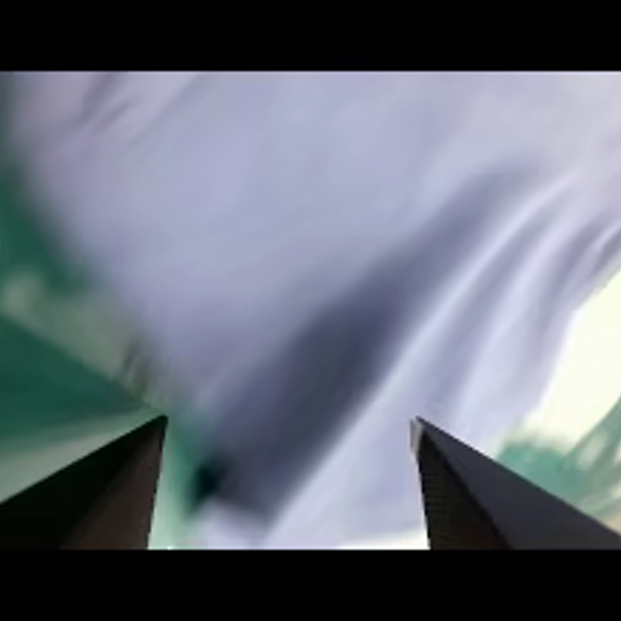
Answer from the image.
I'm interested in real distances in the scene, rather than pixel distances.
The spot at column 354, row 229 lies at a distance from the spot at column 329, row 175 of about 1.9 cm.
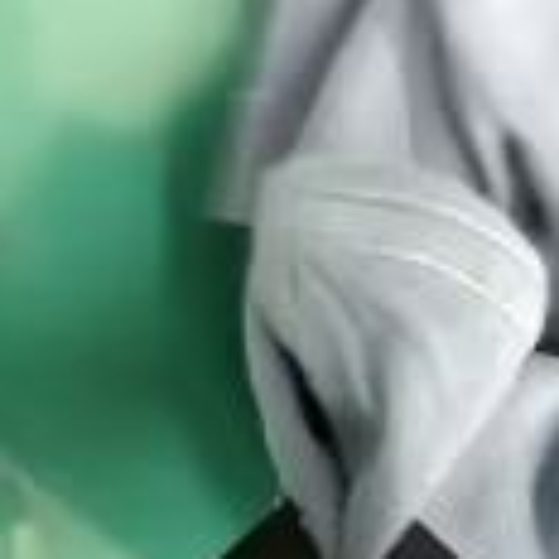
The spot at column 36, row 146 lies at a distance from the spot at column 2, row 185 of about 0.8 cm.
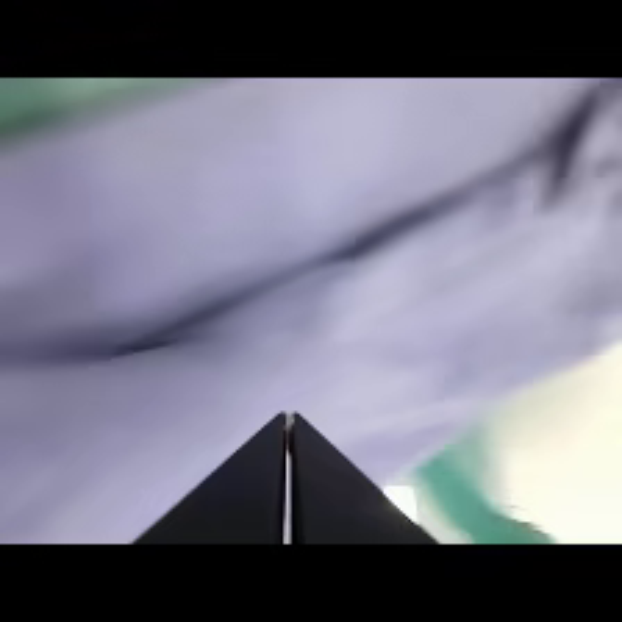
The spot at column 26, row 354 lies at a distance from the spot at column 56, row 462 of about 3.8 cm.
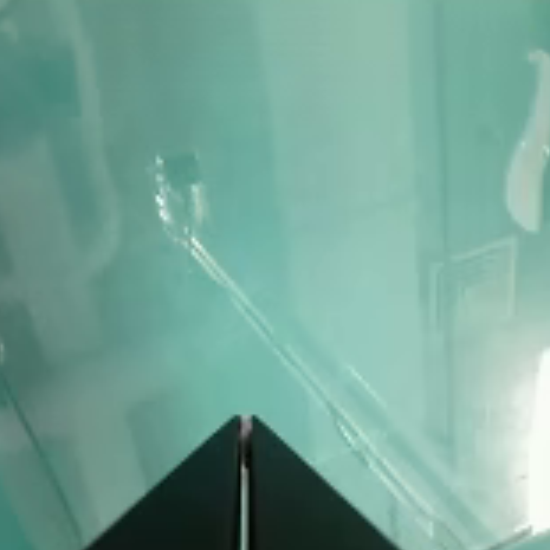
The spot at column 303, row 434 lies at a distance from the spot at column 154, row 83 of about 15.5 cm.
